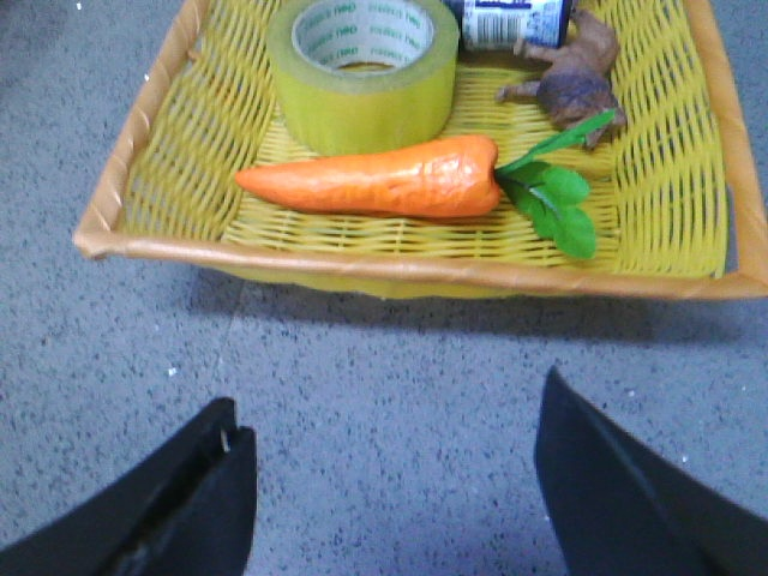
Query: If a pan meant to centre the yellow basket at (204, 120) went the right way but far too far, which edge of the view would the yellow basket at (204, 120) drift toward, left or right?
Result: Right
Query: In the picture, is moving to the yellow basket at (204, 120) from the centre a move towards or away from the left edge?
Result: Towards
